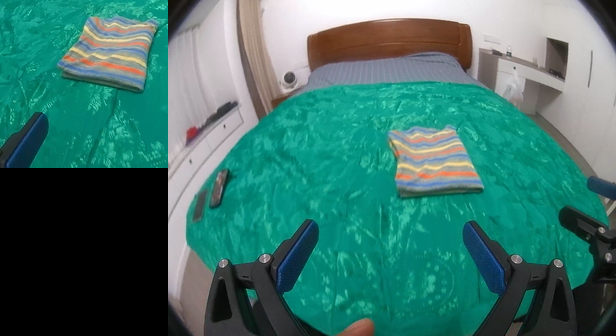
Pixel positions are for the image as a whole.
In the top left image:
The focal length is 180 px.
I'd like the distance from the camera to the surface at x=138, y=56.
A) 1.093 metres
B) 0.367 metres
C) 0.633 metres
B)
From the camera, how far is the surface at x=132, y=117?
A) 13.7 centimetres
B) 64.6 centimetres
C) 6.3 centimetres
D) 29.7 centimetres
D)
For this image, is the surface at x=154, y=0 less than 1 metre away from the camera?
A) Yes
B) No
A)
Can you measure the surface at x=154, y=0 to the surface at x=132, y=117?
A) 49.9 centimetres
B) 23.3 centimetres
A)
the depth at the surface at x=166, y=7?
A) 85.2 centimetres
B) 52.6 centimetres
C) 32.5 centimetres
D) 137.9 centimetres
B)
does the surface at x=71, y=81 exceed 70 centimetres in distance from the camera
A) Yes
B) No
B)
